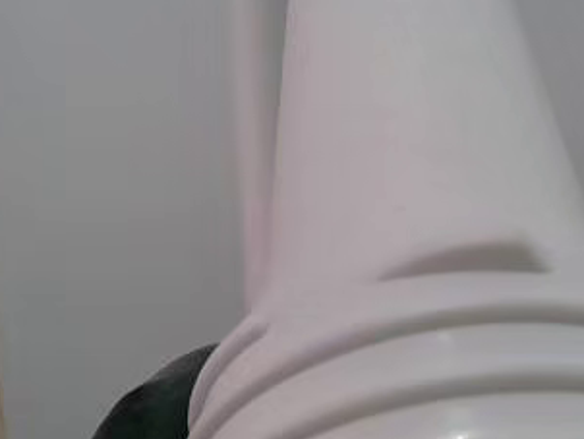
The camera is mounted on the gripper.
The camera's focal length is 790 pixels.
the spot at pixel (x=430, y=323) range from camera ... 2 inches
lens-to-spot at pixel (x=542, y=120) distance ... 3 inches
the spot at pixel (x=362, y=14) z distance from camera ... 3 inches
